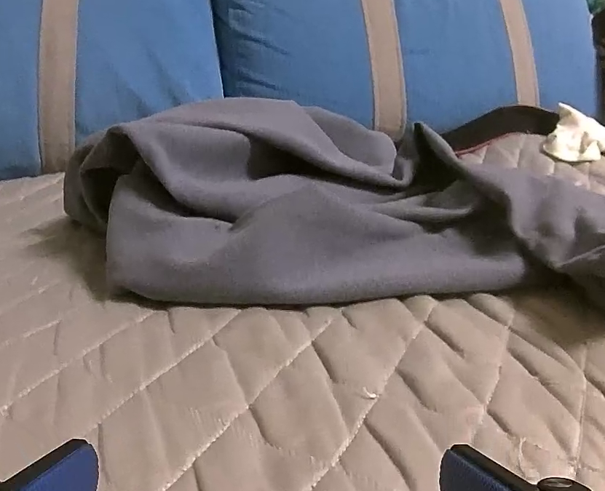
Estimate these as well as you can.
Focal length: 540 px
What distance separates the surface at 114,184 from the camera?
A. 0.355 meters
B. 0.192 meters
A
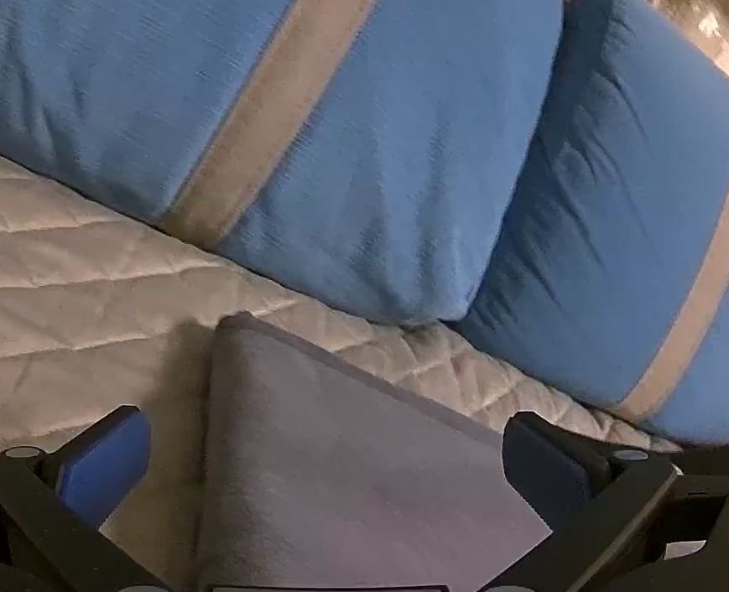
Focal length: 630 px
What distance separates the surface at 586,288 from the camera?
A. 0.459 meters
B. 0.655 meters
A
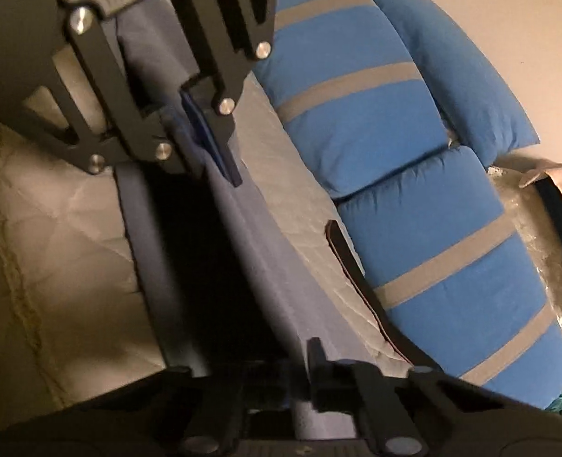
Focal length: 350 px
What distance separates the surface at 267,9 from the camera?
A. 0.237 meters
B. 0.057 meters
C. 0.483 meters
D. 0.116 meters
D
